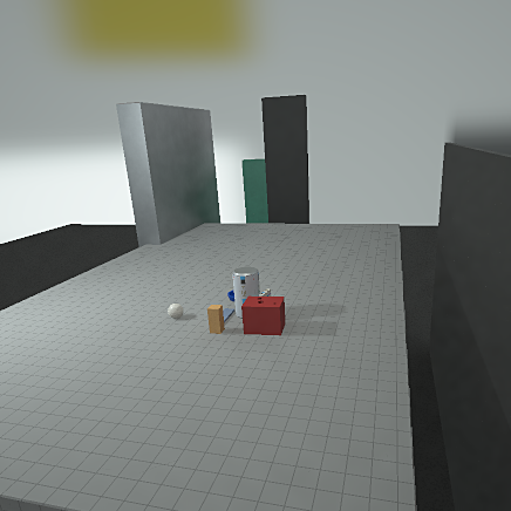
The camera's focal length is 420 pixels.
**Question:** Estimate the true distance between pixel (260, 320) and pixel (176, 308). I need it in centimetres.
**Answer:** 24.6

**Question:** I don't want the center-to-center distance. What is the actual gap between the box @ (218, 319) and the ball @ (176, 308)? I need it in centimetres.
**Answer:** 11.3

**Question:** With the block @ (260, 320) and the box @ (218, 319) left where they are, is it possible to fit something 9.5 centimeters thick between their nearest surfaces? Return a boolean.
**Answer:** false

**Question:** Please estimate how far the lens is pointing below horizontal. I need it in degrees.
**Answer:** 15

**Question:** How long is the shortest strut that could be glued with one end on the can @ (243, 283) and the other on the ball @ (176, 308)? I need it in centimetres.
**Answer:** 13.6

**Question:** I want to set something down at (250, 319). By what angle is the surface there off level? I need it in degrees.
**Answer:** 90

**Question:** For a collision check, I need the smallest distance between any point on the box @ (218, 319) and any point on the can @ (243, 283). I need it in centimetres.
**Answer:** 6.6

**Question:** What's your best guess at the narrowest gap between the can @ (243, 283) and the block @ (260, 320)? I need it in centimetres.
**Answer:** 1.8

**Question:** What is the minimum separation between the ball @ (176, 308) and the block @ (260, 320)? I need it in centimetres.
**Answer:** 18.2

